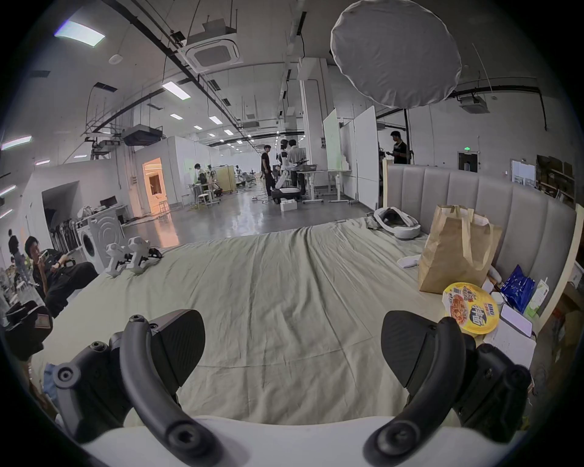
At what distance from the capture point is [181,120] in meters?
5.312

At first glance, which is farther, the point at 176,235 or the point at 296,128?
the point at 296,128

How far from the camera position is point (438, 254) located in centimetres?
34.4

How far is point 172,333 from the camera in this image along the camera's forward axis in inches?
2.49

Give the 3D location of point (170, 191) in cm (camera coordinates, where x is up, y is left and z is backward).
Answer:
(172.8, 494.1, -577.1)

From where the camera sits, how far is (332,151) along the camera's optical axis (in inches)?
152.78

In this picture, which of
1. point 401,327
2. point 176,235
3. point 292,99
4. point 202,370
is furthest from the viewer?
point 292,99

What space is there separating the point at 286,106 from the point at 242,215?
5.352 m

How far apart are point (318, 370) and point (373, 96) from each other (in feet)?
4.677

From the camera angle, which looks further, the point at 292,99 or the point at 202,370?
the point at 292,99

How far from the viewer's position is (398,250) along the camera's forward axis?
65.0cm

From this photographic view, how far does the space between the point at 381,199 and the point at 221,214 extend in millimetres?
3573

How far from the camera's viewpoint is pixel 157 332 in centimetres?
5.4

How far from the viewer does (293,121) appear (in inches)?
244.73

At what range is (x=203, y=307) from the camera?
0.453m

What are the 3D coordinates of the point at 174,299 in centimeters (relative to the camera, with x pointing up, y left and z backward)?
(-22.6, 41.0, -48.5)

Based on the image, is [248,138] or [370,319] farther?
[248,138]

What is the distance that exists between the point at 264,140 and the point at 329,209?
4.989 m

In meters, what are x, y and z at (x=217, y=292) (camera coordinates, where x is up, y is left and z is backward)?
(-0.195, 0.251, -0.526)

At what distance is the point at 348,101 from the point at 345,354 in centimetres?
786.6

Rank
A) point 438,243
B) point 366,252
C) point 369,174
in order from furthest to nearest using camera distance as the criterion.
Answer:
point 369,174 → point 366,252 → point 438,243

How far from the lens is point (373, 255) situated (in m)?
0.639

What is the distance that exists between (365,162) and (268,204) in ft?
8.410
